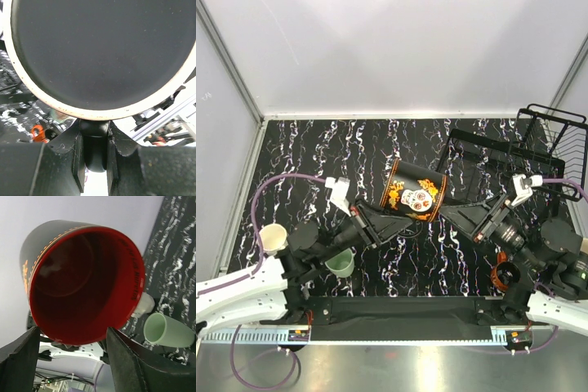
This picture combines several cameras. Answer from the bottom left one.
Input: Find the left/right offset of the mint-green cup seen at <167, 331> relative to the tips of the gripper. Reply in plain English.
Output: For the fingers to line up with the mint-green cup seen at <167, 331>, the hand should shift 0.216 m to the right.
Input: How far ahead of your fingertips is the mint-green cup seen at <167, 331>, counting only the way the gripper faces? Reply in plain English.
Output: Along where the gripper points, the separation between its tips and the mint-green cup seen at <167, 331> is 0.149 m.
